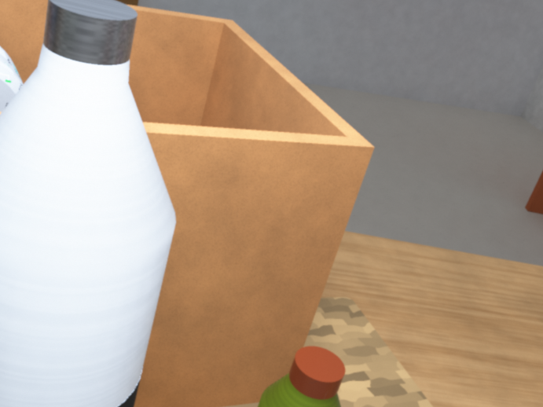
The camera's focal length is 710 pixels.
The surface at [317, 339] is how far from the camera in mm? Return JSON.
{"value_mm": 633}

Which is nearer to us in this shot, the surface at [160, 259] or the surface at [285, 333]? Return JSON.
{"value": "surface at [160, 259]"}

Depth estimate for the bottle seen at [58, 240], please. [mm] Return JSON.
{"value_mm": 240}

please estimate depth for the surface at [280, 347]
[mm] Return JSON.
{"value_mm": 521}

How much distance lies between the surface at [280, 347] and the bottle seen at [58, 240], point to point in mm? Return JSON.
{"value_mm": 307}

